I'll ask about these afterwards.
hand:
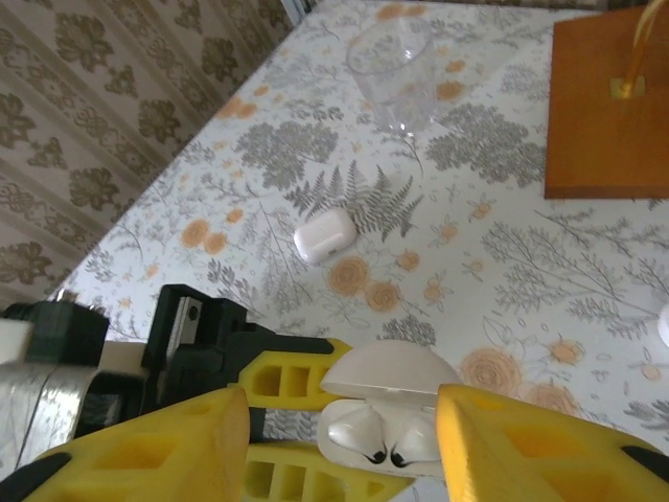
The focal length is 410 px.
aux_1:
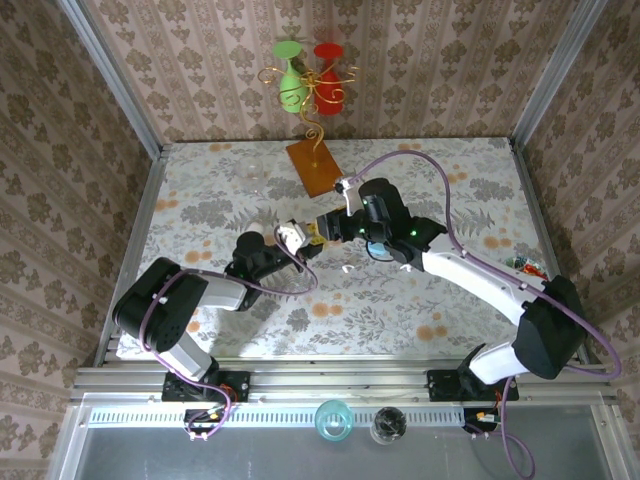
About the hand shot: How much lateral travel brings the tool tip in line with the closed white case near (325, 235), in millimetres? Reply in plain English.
10 millimeters to the left, more or less.
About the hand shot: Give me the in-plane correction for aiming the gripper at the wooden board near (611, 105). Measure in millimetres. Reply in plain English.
236 millimeters to the right and 39 millimeters up.
